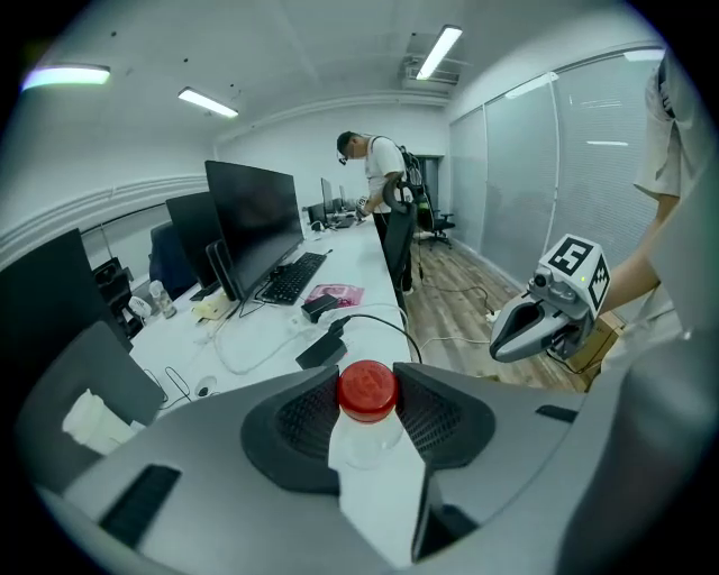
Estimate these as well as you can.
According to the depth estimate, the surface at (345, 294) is 0.520 m from the camera.
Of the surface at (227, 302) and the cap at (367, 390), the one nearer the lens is the cap at (367, 390).
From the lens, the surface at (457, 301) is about 1.636 m away.
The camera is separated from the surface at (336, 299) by 0.437 m.
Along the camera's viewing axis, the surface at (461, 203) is 2.753 m out.
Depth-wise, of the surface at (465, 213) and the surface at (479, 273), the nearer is the surface at (479, 273).
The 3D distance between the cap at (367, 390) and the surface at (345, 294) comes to 0.440 m.
